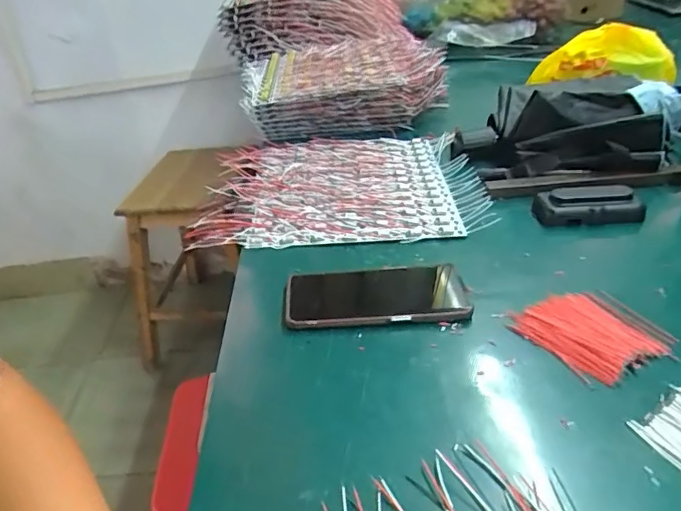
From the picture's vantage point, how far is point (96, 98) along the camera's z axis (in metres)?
1.452

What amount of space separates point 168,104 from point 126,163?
284 millimetres

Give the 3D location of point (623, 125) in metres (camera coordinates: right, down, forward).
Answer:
(0.323, -0.149, 0.617)

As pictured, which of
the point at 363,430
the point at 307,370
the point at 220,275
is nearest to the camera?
the point at 363,430

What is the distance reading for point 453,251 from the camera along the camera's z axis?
54.7 centimetres

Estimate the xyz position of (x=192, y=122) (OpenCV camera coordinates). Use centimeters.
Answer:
(-41.9, -37.4, 144.9)

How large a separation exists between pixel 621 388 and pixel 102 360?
4.574 feet

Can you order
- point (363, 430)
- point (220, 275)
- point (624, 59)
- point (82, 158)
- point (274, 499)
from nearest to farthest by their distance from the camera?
point (274, 499)
point (363, 430)
point (624, 59)
point (82, 158)
point (220, 275)

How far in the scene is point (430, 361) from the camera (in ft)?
1.383

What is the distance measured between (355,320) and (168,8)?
1.080 meters

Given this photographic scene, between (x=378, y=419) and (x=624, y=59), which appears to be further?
(x=624, y=59)

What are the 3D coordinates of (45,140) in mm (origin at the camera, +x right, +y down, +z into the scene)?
(-899, -349, 1538)

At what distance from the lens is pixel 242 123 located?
1.361m

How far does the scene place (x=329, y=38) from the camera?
3.645 ft

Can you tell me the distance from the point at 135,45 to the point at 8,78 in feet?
1.322

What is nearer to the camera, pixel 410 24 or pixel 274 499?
pixel 274 499

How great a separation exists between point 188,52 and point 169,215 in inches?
16.44

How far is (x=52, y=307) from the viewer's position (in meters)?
1.741

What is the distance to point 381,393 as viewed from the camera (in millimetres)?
396

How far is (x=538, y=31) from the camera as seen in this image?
1060 millimetres

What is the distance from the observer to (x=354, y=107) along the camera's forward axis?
2.687ft

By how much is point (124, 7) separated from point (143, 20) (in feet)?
0.185

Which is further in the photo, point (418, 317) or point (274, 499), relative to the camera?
point (418, 317)
